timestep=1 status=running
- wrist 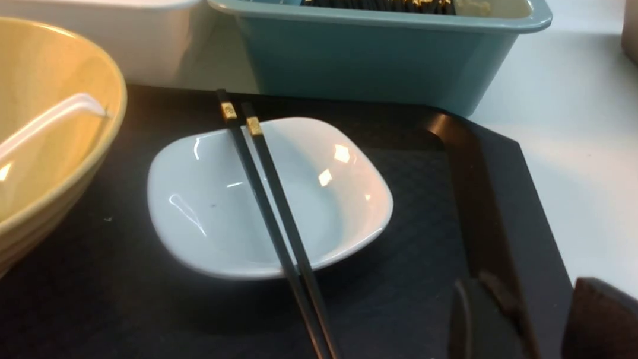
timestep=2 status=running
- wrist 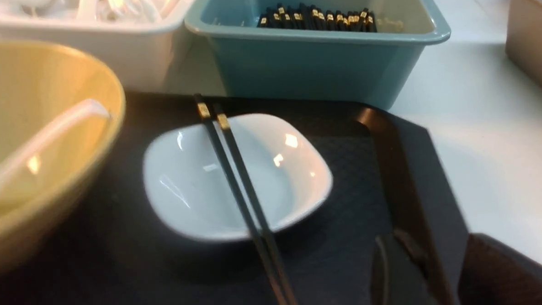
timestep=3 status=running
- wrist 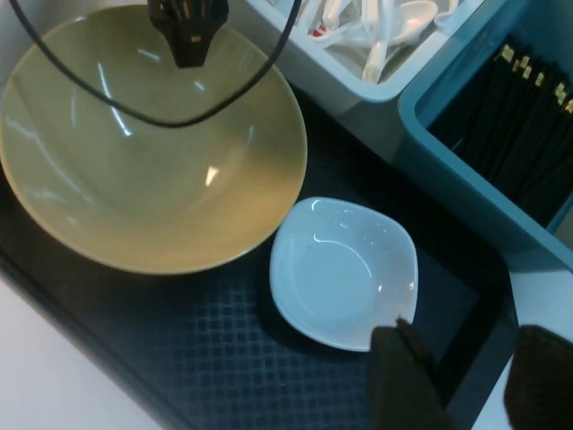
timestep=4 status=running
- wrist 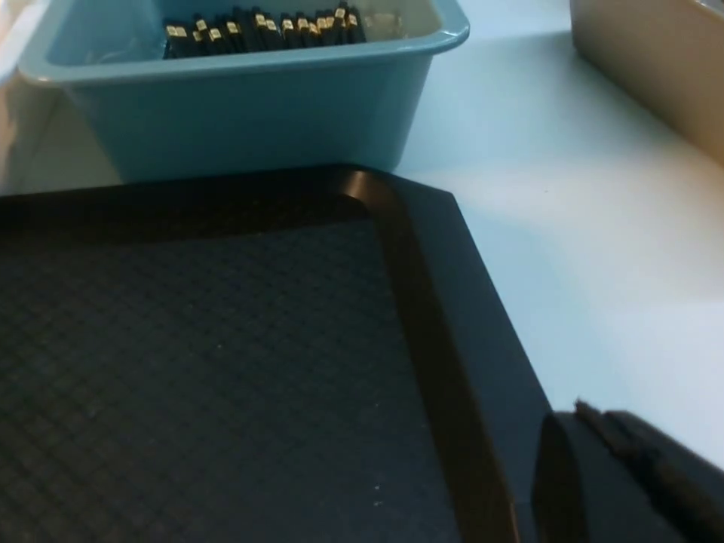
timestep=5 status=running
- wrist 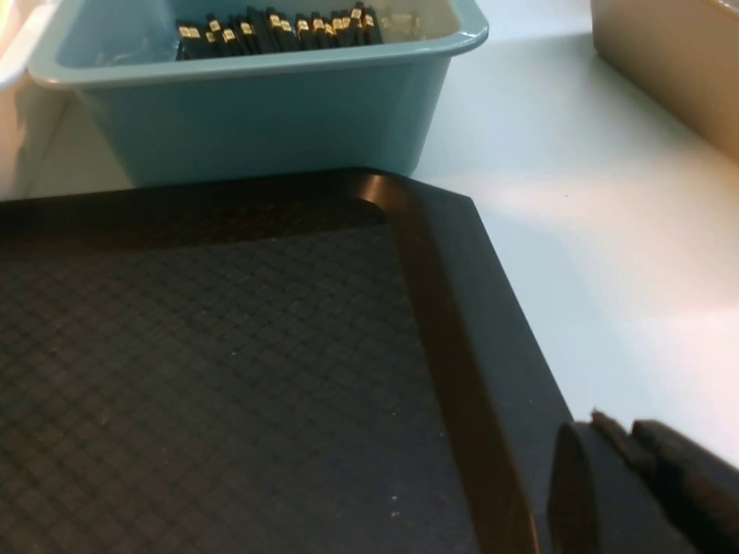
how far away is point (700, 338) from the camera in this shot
308 mm
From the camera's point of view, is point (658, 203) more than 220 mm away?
Yes
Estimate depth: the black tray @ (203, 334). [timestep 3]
420 mm
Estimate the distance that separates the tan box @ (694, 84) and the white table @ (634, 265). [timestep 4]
126 mm
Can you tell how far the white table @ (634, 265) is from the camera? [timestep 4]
343 mm
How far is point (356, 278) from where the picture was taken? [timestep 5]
338 mm
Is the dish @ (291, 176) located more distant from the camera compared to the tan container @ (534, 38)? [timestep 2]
No
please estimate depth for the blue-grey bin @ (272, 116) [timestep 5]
357 mm
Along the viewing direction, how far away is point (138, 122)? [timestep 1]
385 mm
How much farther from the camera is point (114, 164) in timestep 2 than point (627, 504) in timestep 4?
255 mm
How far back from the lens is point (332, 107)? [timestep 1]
395 mm
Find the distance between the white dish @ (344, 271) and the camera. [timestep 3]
467 mm
